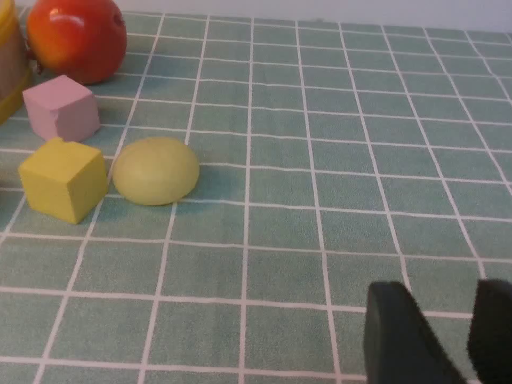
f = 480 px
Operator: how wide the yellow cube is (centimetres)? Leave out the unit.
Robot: 5.4
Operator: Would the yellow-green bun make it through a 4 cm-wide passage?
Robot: no
